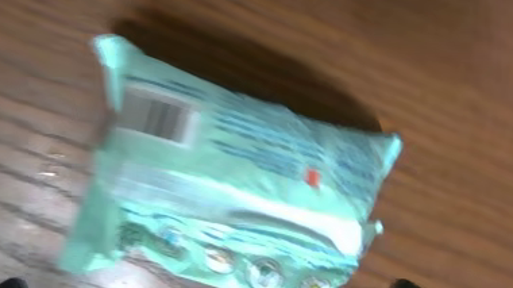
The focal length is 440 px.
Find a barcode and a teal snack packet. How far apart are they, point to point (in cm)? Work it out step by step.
Barcode: pixel (154, 114), depth ~ 14.2 cm
Teal snack packet: pixel (235, 185), depth ~ 14.3 cm
Difference in the image plane ~ 3.5 cm
Depth difference = 14.3 - 14.2 = 0.1 cm
Total distance = sqrt(difference in the image plane**2 + depth difference**2) = sqrt(3.5**2 + 0.1**2) = 3.5 cm
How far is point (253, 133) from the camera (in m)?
0.145
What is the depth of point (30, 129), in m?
0.172
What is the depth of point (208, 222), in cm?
14.9
